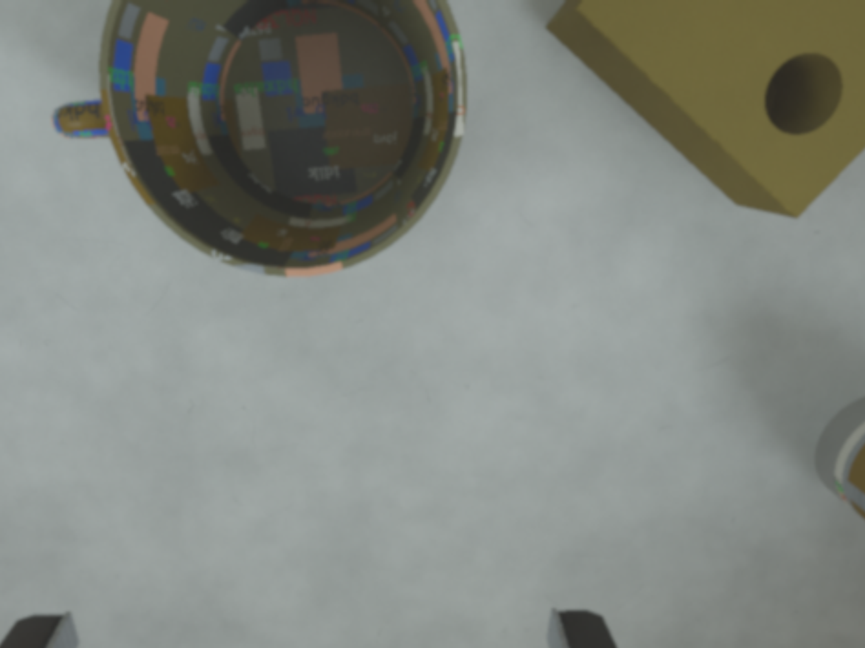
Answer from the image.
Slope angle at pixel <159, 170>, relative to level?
Approximately 89 degrees
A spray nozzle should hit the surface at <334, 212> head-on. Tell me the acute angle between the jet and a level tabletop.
Approximately 11 degrees
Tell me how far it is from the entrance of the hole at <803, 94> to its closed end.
Approximately 40 mm
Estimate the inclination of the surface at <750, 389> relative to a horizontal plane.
Approximately 0 degrees
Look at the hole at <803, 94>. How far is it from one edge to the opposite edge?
Approximately 27 mm
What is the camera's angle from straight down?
Approximately 17 degrees
